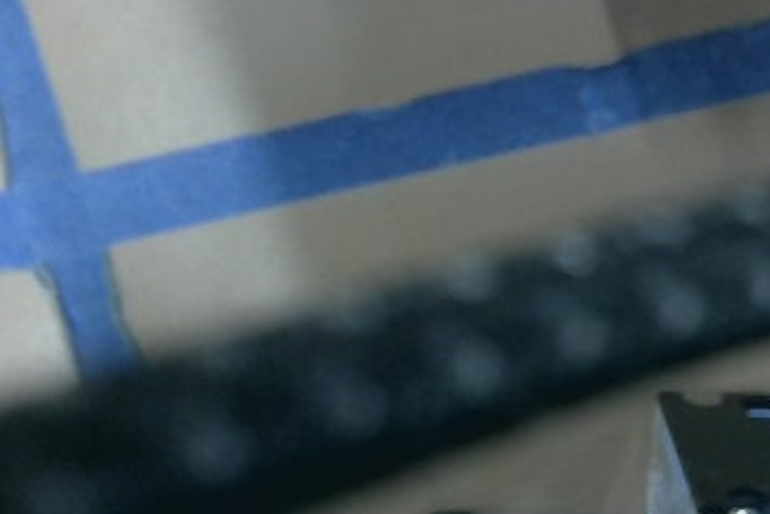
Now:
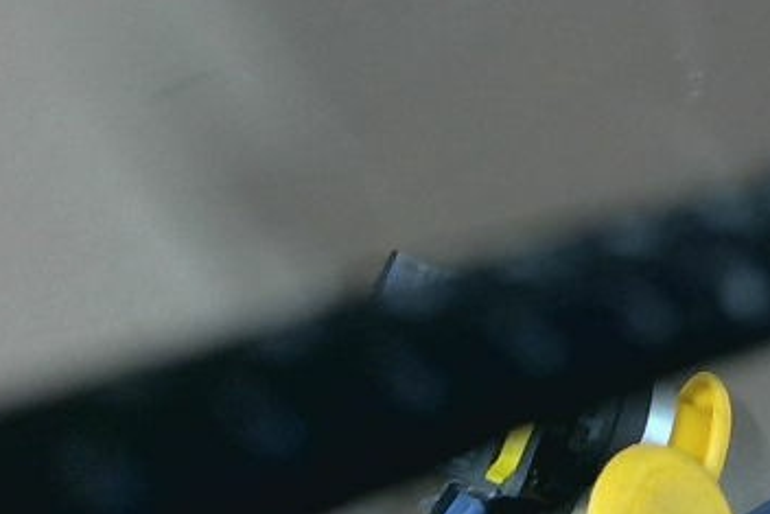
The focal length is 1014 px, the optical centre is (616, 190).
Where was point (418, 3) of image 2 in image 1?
out of view
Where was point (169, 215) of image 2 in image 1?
out of view
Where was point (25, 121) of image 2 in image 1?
out of view
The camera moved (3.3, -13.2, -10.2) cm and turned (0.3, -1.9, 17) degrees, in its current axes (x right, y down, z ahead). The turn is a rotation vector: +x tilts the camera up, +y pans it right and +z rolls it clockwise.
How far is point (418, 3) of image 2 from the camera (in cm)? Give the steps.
In image 1: out of view, so can't triangulate
Estimated depth ≈ 21.3 cm
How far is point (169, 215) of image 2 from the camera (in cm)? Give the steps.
In image 1: out of view, so can't triangulate
Estimated depth ≈ 21.3 cm
